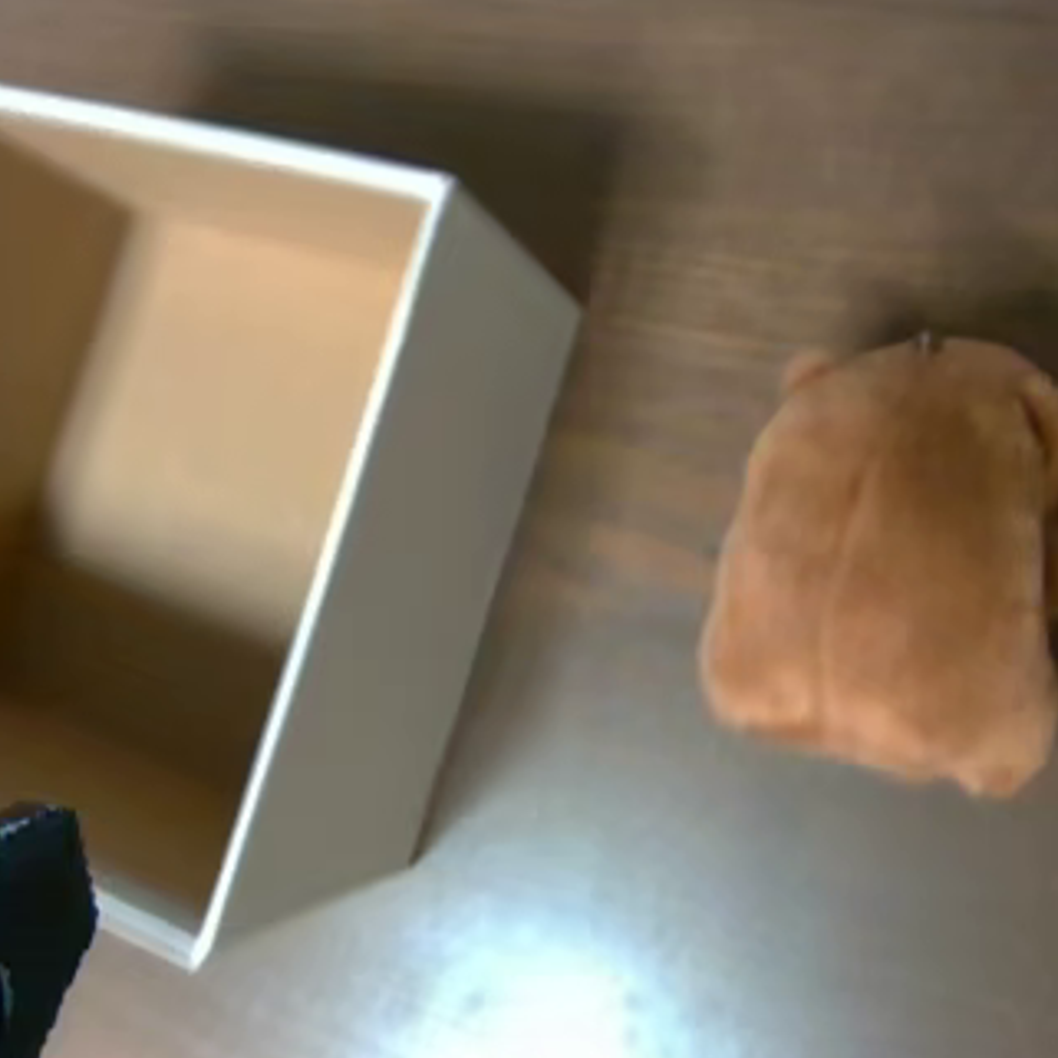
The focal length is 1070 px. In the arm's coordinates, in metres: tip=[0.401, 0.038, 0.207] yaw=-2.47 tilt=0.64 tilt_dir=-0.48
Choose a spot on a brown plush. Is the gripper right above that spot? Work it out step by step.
Brown plush: at (901, 575)
Where the gripper would land: (786, 758)
Gap right in the image ≈ 0.027 m
Gap up in the image ≈ 0.041 m
Image right, in the arm's axes = (cos(yaw), sin(yaw)) = (cos(-2.47), sin(-2.47)) = (-0.783, -0.622)
Image up, in the arm's axes = (-sin(yaw), cos(yaw)) = (0.622, -0.783)
Move = gap right × image right + gap up × image up = 0.027 × (-0.783, -0.622) + 0.041 × (0.622, -0.783) = (0.004, -0.049) m
Goal = tip + move = (0.401, 0.038) + (0.004, -0.049) = (0.405, -0.011) m
Length of the move = √(0.004² + (-0.049)²) = 0.049 m
Lined up (within 0.02 m)? 0.049 ≥ 0.02, so no
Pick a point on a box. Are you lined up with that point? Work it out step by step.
Box: at (103, 585)
Where the gripper would land: (786, 758)
Gap right in the image ≈ -0.240 m
Gap up in the image ≈ 0.048 m
Image right, in the arm's axes = (cos(yaw), sin(yaw)) = (cos(-2.47), sin(-2.47)) = (-0.783, -0.622)
Image up, in the arm's axes = (-sin(yaw), cos(yaw)) = (0.622, -0.783)
Move = gap right × image right + gap up × image up = -0.240 × (-0.783, -0.622) + 0.048 × (0.622, -0.783) = (0.218, 0.112) m
Goal = tip + move = (0.401, 0.038) + (0.218, 0.112) = (0.619, 0.150) m
Length of the move = √(0.218² + 0.112²) = 0.245 m
Lined up (within 0.02 m)? 0.245 ≥ 0.02, so no
